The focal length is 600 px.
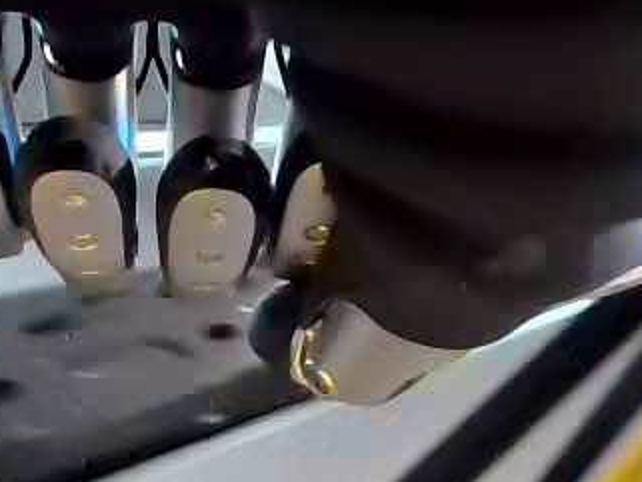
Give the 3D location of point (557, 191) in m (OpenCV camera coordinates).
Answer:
(0.023, -0.005, 0.067)

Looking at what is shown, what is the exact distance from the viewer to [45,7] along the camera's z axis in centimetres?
7.2

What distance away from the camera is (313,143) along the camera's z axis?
0.279 ft

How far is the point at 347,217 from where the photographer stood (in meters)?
0.088

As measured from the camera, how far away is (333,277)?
99 mm

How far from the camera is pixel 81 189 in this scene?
0.303 feet

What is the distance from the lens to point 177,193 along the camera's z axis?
0.317 feet

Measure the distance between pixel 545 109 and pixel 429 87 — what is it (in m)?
0.011

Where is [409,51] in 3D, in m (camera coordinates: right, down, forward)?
(0.008, -0.017, 0.061)

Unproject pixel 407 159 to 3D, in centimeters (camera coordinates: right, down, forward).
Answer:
(0.9, -0.8, 6.9)

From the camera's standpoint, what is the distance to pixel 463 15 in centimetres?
5.8

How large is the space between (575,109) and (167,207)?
0.201 feet

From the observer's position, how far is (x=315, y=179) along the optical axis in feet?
0.298

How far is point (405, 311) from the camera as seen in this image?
9.2 cm

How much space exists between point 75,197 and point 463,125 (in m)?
0.060

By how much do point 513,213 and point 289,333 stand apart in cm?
6.3

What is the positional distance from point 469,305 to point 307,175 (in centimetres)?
2.9

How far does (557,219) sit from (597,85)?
0.051 ft
